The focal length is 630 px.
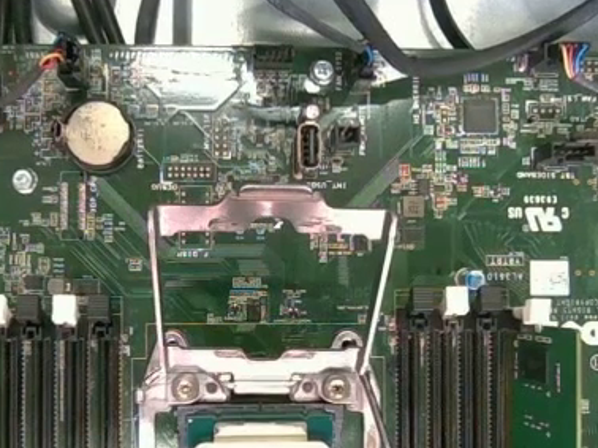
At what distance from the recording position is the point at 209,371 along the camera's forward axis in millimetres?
188

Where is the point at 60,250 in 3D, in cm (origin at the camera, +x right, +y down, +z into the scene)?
(-7.5, 0.8, 19.2)

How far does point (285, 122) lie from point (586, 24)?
114 millimetres

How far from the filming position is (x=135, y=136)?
19.9 centimetres

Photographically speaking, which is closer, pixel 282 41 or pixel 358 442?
pixel 358 442

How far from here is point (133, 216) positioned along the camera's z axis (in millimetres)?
196

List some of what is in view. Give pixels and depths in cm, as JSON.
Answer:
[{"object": "cover", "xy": [272, 214], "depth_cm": 15.2}]

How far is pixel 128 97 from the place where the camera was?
0.656 ft

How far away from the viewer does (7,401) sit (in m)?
0.18

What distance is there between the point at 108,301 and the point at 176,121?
61 mm

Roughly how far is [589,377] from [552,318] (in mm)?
22

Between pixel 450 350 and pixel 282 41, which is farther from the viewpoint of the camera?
pixel 282 41

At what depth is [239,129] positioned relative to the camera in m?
0.20

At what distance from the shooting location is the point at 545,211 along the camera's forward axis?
21.1 centimetres

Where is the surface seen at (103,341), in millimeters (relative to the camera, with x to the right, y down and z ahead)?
(-60, 36, 188)

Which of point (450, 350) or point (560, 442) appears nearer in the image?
point (560, 442)

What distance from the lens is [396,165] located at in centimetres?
20.7

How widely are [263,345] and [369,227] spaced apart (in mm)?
61
